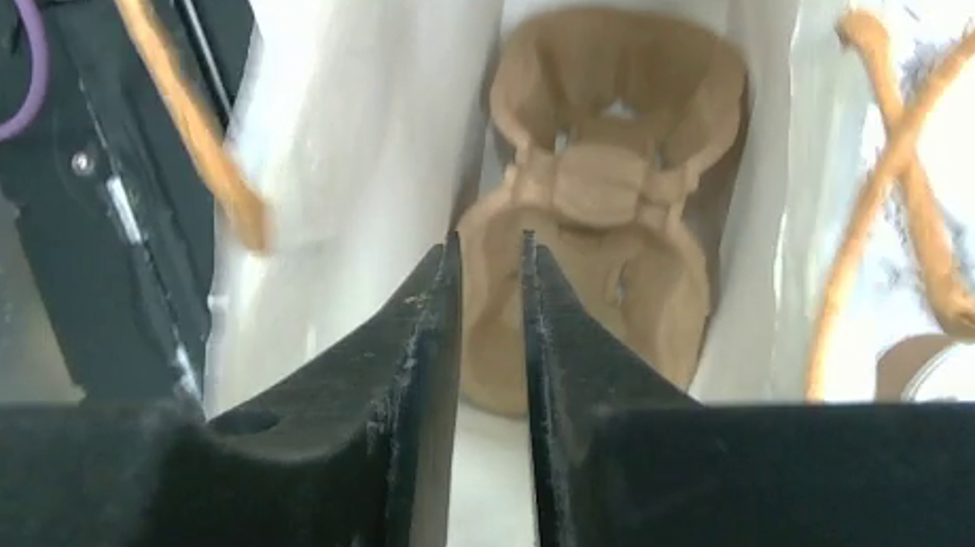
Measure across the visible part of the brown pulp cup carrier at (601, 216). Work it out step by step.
Physical size ~ 8.2 cm
Endpoints: (484, 198), (689, 231)
Size in pixels = sqrt((689 - 484)**2 + (231 - 198)**2) = 208 px
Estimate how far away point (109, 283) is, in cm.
43.0
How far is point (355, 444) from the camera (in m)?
0.064
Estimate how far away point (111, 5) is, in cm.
43.7
